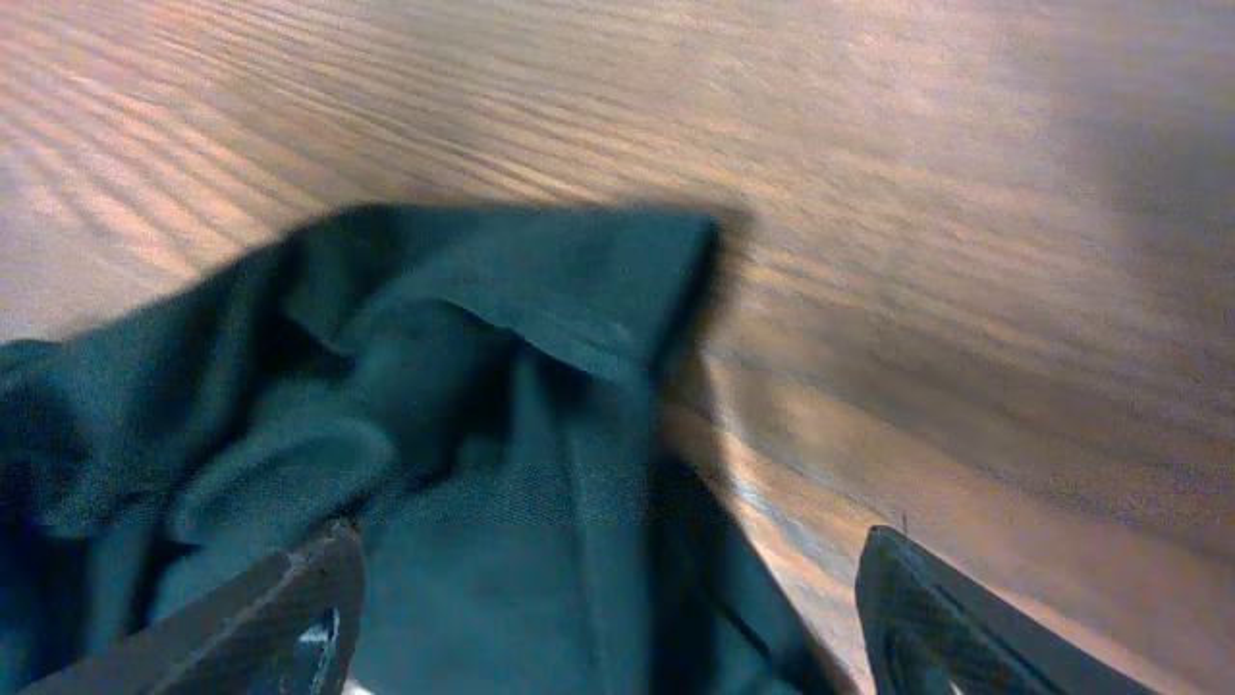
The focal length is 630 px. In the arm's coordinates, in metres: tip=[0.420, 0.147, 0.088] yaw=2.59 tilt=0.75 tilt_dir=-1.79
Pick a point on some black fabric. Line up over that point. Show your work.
Black fabric: at (396, 379)
Where the gripper would land: (706, 548)
Gap right in the picture ≈ -0.081 m
Gap up in the picture ≈ 0.046 m
Picture right, in the arm's axes = (cos(yaw), sin(yaw)) = (cos(2.59), sin(2.59)) = (-0.852, 0.524)
Picture up, in the arm's axes = (-sin(yaw), cos(yaw)) = (-0.524, -0.852)
Move = gap right × picture right + gap up × picture up = -0.081 × (-0.852, 0.524) + 0.046 × (-0.524, -0.852) = (0.045, -0.082) m
Goal = tip + move = (0.420, 0.147) + (0.045, -0.082) = (0.465, 0.065) m
Distance to move = √(0.045² + (-0.082)²) = 0.094 m
Lined up already (within 0.02 m)? 0.094 ≥ 0.02, so no
